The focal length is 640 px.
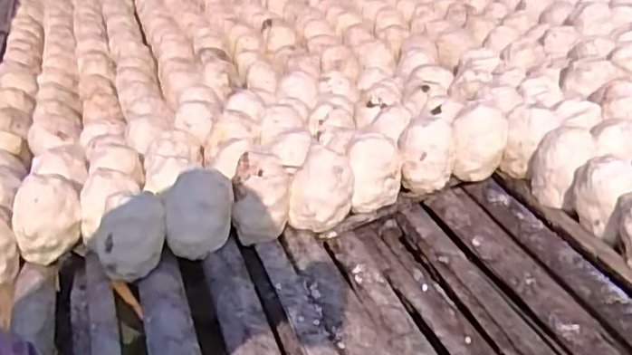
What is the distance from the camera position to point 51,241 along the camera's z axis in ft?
2.480

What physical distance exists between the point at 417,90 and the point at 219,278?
1.429ft

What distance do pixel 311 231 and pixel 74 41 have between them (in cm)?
72.1

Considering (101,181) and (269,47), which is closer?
(101,181)

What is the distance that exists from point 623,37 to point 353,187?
0.535 metres

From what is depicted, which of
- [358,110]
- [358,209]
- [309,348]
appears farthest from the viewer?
[358,110]

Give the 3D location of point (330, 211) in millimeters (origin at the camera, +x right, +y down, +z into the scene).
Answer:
(19, 42, 797)

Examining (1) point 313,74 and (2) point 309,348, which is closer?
(2) point 309,348

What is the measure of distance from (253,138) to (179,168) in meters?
0.130

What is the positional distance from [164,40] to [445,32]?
1.679ft

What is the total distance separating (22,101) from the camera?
1.053 metres

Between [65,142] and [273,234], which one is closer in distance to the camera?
[273,234]

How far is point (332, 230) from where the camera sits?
82.4 centimetres

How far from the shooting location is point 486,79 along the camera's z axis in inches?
38.65

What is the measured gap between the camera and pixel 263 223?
775mm

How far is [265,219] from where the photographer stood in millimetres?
771

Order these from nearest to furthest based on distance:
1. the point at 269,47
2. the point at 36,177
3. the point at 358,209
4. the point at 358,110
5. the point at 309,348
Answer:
the point at 309,348 → the point at 36,177 → the point at 358,209 → the point at 358,110 → the point at 269,47

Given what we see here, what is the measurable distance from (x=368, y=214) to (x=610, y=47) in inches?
19.36

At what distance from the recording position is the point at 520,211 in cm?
83.8

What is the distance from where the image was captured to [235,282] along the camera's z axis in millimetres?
724

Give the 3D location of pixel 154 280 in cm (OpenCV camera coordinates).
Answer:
(-19.1, 12.1, 75.4)

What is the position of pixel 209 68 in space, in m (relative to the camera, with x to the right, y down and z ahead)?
(-0.179, -0.183, 1.072)

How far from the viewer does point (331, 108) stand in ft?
3.180
